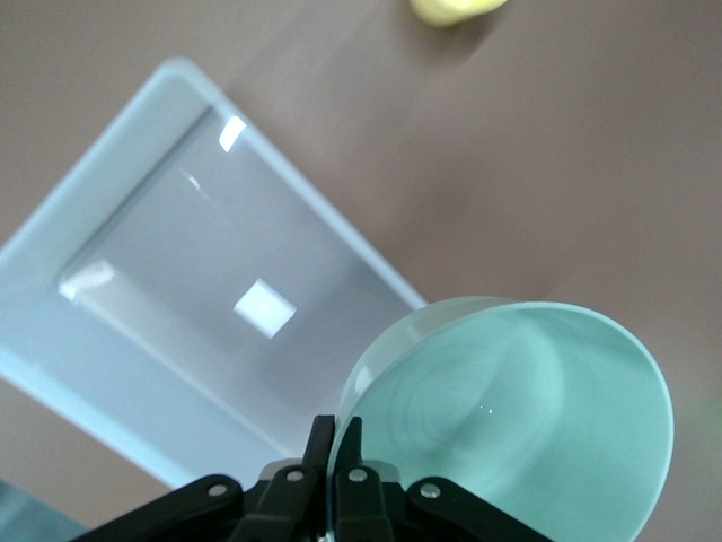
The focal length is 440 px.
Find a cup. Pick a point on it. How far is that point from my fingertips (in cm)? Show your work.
Where the fingertips would meet: pixel (337, 441), depth ≈ 16.4 cm
Cup: pixel (535, 403), depth ≈ 20.4 cm
Ahead = object depth - fingertip depth = 20.4 - 16.4 = 4.0 cm
Right of the fingertips ≈ 9.0 cm
Down from the fingertips ≈ -0.2 cm
Distance = √(ahead² + right² + down²) = √(4.0² + 9.0² + (-0.2)²) = 9.9 cm
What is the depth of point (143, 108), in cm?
27.0
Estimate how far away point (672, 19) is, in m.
0.355
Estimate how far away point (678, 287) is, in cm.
43.6
